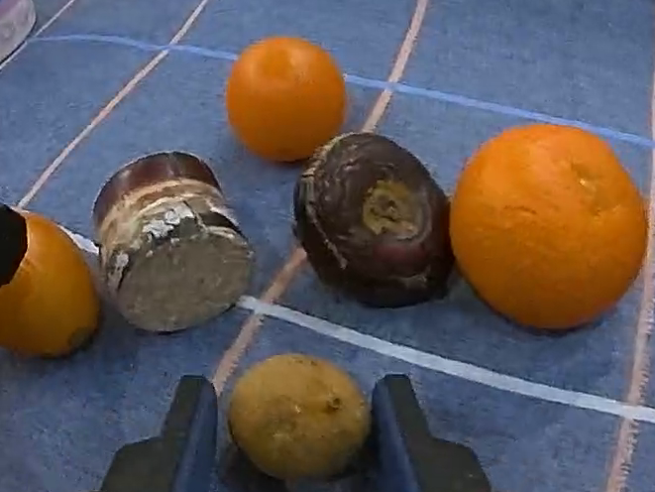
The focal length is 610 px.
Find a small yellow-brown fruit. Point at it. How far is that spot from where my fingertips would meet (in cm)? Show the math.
Where the fingertips would meet: pixel (293, 404), depth ~ 12.9 cm
Small yellow-brown fruit: pixel (299, 415), depth ~ 10.9 cm
Forward = object depth - fingertip depth = 10.9 - 12.9 = -2.0 cm
Right of the fingertips ~ 0.1 cm
Down from the fingertips ~ -0.4 cm
Total distance = sqrt(forward**2 + right**2 + down**2) = sqrt((-2.0)**2 + 0.1**2 + (-0.4)**2) = 2.0 cm
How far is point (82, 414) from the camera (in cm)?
13.5
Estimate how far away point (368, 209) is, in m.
0.136
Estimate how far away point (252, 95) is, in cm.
16.8
